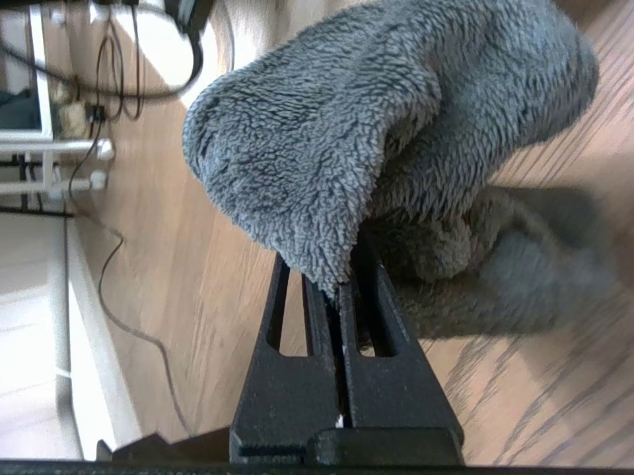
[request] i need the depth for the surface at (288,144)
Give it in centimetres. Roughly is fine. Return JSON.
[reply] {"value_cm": 11}
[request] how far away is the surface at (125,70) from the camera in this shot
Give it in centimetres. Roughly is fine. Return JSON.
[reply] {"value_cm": 99}
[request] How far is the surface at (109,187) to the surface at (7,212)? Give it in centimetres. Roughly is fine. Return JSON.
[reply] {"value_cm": 108}
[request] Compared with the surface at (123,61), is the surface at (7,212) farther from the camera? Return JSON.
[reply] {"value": true}
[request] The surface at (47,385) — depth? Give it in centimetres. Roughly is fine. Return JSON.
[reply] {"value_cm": 276}
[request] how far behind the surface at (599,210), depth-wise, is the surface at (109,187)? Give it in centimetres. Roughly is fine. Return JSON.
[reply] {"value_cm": 103}
